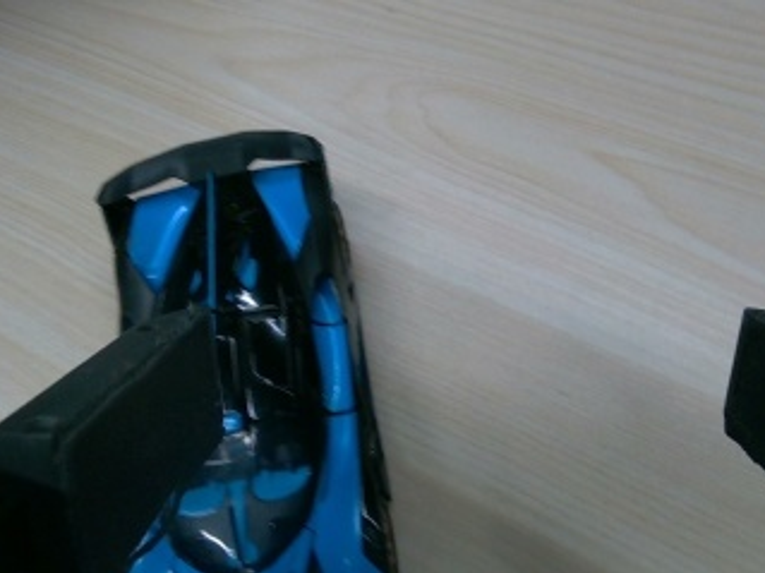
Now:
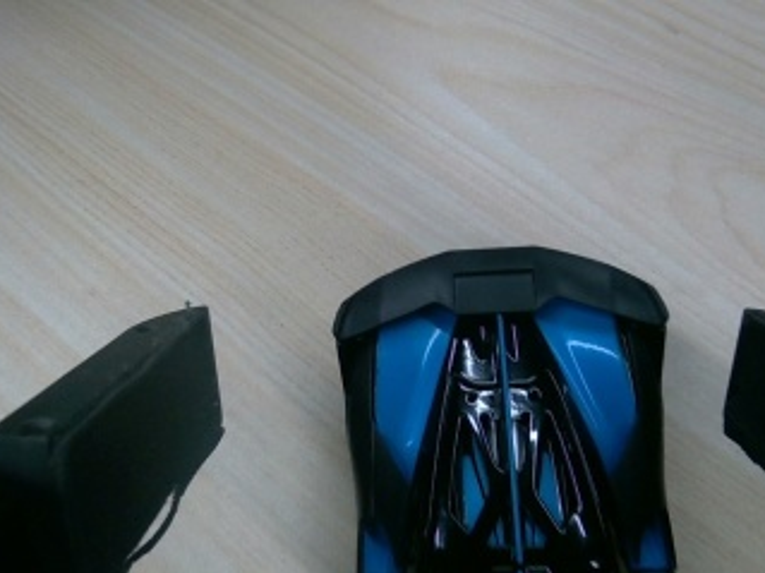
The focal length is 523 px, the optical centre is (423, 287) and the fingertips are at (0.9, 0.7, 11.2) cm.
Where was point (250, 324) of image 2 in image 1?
[71, 247]
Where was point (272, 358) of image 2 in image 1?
[88, 267]
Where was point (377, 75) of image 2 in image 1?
[175, 70]
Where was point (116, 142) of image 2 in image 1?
out of view
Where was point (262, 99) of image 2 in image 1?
[86, 98]
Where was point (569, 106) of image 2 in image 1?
[315, 69]
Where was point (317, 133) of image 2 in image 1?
[128, 114]
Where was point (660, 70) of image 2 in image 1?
[382, 37]
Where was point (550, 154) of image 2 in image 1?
[300, 101]
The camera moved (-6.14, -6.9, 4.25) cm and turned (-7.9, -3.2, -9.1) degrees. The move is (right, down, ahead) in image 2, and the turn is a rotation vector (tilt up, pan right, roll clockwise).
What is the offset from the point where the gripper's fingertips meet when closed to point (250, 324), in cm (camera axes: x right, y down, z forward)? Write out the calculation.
Match in image 1: (71, 247)
Lens distortion: small
Without the rotation = (71, 247) rotated by (7.9, 3.2, 9.1) degrees = (119, 123)
Disparity in y = 123 - 324 = -201 px
Pixels from centre = 123 - 287 = -164 px
Depth = (focal length * move down - pixels from centre * move ahead) / disparity = (523 * (-6.9) - (-164) * 4.25) / (-201) = (-3608.7 - (-697)) / (-201) = -2911.7 / (-201) = 14.5 cm
Right of the camera = (x - centre x) * depth / focal length = (250 - 423) * 14.5 / 523 = -4.8 cm
Down from the camera = (y - centre y) * depth / focal length = (324 - 287) * 14.5 / 523 = 1.0 cm
Offset = (right, down, depth) - fingertips = (-4.8, 1.0, 14.5) - (0.9, 0.7, 11.2) = (-5.7, 0.3, 3.3) cm
If I closed now, would that point be between the fingertips? no
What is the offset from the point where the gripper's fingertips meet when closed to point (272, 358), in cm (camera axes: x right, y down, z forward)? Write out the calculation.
Match in image 1: (88, 267)
Lens distortion: small
Without the rotation = (88, 267) rotated by (7.9, 3.2, 9.1) degrees = (134, 146)
Disparity in y = 146 - 358 = -212 px
Pixels from centre = 146 - 287 = -141 px
Depth = (focal length * move down - pixels from centre * move ahead) / disparity = (523 * (-6.9) - (-141) * 4.25) / (-212) = (-3608.7 - (-599.25)) / (-212) = -3009.45 / (-212) = 14.2 cm
Right of the camera = (x - centre x) * depth / focal length = (272 - 423) * 14.2 / 523 = -4.1 cm
Down from the camera = (y - centre y) * depth / focal length = (358 - 287) * 14.2 / 523 = 1.9 cm
Offset = (right, down, depth) - fingertips = (-4.1, 1.9, 14.2) - (0.9, 0.7, 11.2) = (-5.0, 1.2, 3.0) cm
If I closed now, would that point be between the fingertips? no
